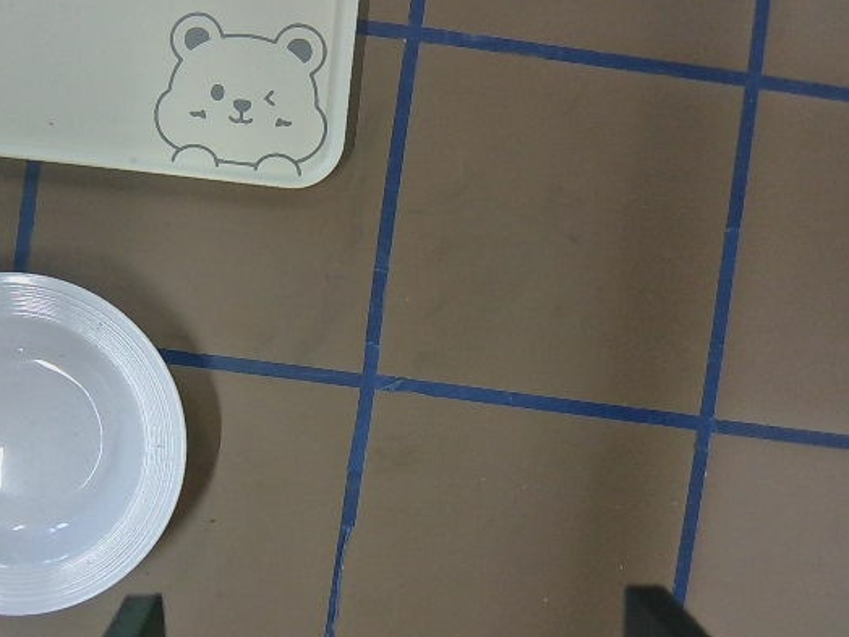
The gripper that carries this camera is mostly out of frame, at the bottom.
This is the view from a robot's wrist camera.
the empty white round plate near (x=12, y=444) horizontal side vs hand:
left
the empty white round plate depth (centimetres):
50.8
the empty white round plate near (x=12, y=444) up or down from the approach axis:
down
